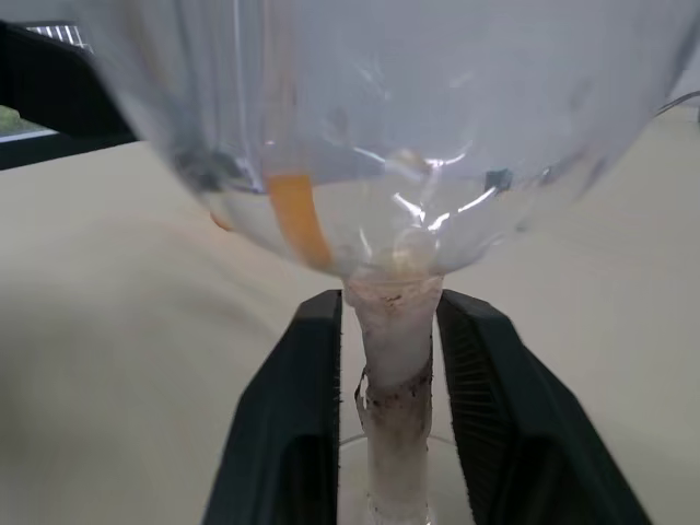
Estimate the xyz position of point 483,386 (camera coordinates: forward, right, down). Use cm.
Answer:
(6.9, 2.2, 2.0)

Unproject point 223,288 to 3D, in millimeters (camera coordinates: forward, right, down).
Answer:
(233, -65, 14)

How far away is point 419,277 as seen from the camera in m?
0.072

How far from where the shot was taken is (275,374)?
69 mm

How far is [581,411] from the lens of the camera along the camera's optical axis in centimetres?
6.3

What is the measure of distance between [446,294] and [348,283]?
0.023 meters

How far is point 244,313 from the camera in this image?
0.695ft

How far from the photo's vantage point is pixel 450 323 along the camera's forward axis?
8.8cm

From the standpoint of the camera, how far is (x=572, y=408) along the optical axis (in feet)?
0.206

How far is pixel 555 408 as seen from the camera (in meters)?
0.062

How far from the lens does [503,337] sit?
0.241 feet

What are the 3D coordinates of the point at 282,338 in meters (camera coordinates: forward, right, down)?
(0.077, -0.011, 0.014)

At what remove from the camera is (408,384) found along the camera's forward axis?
8.6 centimetres
